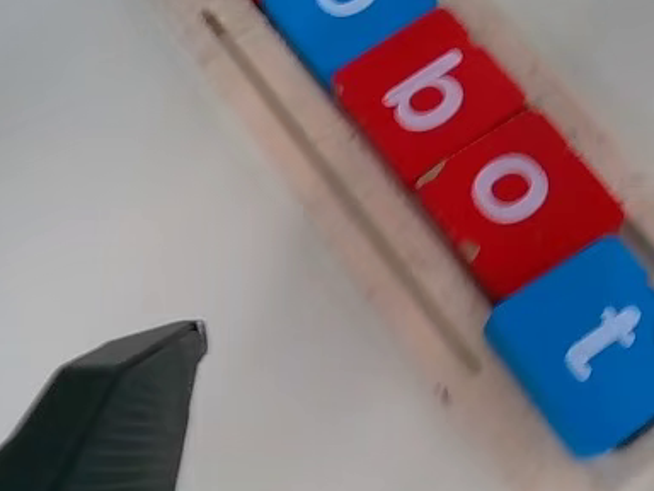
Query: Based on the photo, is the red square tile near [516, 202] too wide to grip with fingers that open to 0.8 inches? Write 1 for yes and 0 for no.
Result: 1
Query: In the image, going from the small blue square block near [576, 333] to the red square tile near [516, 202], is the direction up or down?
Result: up
